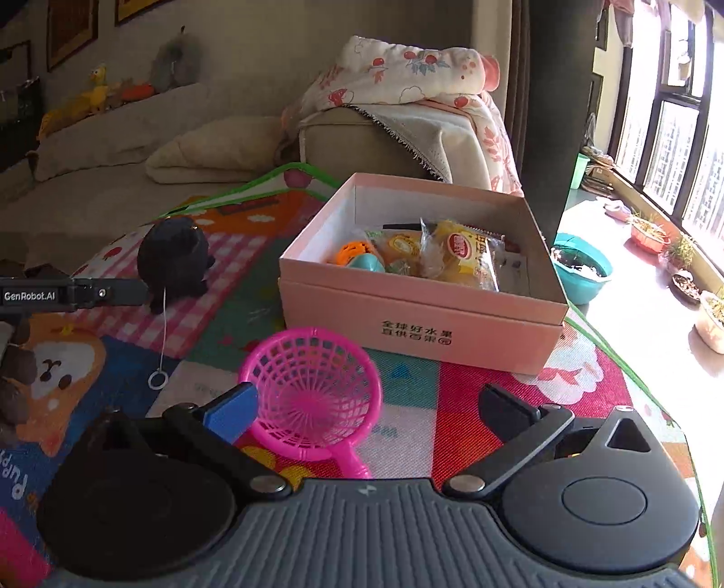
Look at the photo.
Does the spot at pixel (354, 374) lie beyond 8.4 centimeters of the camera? Yes.
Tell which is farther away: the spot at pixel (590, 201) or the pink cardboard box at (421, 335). The spot at pixel (590, 201).
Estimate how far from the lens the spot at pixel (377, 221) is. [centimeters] 38.6 centimeters.
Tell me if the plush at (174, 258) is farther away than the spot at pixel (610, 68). No.
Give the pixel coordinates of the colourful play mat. (459, 422)
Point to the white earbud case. White earbud case not visible.
